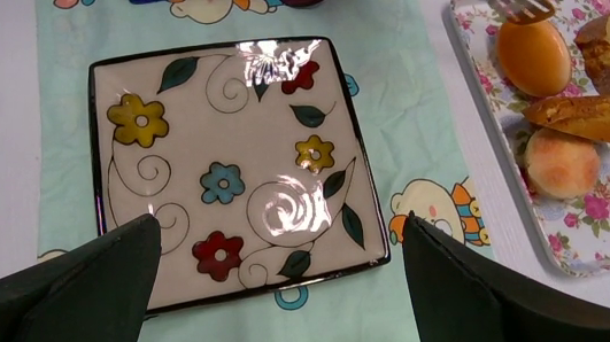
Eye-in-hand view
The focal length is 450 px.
Before I do anything, I need to know how wide the floral tray seen at (226, 140) is. No need to be exact. -> About 213 mm
How far off is the orange bun seen at (533, 54) from whoever took this picture? No need to be exact. -> About 406 mm
How much distance lies between the floral tray seen at (226, 140) and the orange bun seen at (533, 54), point to point? No need to be exact. -> About 287 mm
